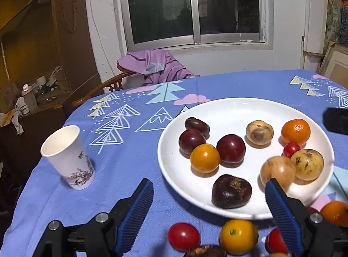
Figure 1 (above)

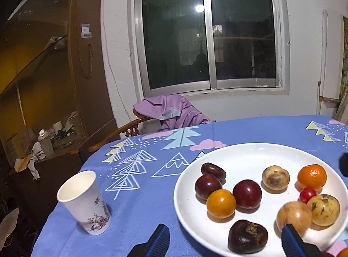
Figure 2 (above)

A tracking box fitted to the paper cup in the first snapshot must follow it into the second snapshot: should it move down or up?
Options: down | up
down
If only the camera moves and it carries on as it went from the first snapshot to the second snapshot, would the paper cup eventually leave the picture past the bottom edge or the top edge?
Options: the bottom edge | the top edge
the bottom edge
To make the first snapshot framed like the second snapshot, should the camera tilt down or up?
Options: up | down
up
